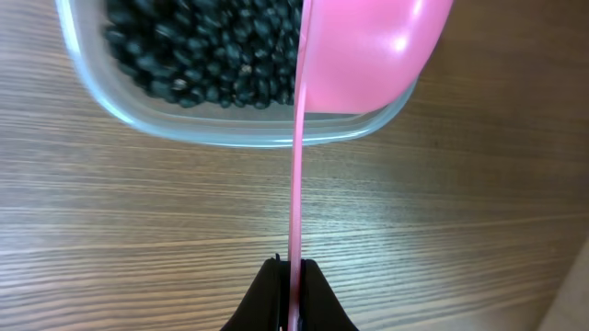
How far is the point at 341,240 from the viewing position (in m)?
0.28

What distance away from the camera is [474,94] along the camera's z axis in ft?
0.86

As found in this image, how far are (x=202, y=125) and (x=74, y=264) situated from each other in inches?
6.50

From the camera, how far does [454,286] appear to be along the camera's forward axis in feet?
1.16

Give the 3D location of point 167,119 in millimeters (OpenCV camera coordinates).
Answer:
(-57, -21, 136)

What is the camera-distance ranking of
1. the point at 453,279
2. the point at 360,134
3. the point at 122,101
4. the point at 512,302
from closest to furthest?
the point at 122,101, the point at 360,134, the point at 453,279, the point at 512,302

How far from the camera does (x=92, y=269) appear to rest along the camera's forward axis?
8.70 inches

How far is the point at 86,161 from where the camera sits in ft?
0.64

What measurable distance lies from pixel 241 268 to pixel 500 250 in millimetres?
310

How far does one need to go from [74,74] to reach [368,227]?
25.5cm

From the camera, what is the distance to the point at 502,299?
0.40 meters

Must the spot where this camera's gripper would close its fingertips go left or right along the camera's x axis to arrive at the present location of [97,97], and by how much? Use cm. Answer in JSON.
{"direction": "left", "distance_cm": 7.8}

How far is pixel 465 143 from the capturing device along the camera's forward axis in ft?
0.92

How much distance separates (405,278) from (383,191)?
11.9cm

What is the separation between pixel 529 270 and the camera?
0.39 metres

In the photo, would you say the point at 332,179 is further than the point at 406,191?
No

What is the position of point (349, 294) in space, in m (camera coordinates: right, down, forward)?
(0.060, 0.135, 0.309)

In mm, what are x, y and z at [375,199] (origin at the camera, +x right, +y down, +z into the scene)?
(77, 31, 273)

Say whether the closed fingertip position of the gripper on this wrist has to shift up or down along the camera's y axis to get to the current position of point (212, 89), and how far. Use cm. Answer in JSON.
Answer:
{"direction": "up", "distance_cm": 7.4}

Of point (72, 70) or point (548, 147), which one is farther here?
point (548, 147)

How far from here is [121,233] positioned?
0.22 m

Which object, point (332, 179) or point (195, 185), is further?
point (332, 179)

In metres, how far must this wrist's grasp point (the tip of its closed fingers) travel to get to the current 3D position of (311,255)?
0.19

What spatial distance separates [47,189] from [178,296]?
0.13 meters

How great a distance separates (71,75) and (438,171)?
29.7 cm

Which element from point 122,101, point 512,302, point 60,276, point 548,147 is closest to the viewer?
point 122,101

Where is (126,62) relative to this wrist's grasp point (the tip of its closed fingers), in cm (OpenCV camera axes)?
(-7.0, -7.9, 3.2)
